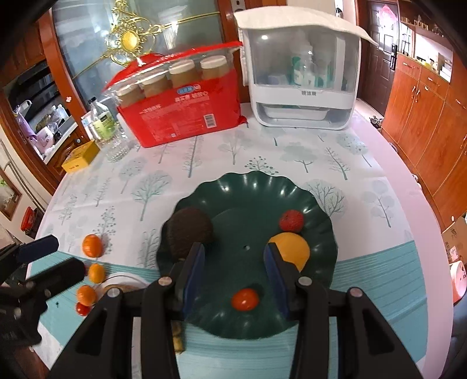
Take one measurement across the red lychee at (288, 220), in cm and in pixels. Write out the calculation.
Physical size ≈ 3.3 cm
Edge pixels: (279, 219), (304, 222)
Size in the image = √((304 - 279)² + (222 - 219)²) = 25 px
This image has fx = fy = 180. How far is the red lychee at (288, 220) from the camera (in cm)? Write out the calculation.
Depth = focal length × physical size / size in the image = 180 × 3.3 / 25 = 23.8 cm
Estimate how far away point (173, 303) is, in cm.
6.7
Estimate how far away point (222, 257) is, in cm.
23.1
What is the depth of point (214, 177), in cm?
33.1
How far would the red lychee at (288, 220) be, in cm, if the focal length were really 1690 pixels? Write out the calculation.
Depth = focal length × physical size / size in the image = 1690 × 3.3 / 25 = 223.1 cm
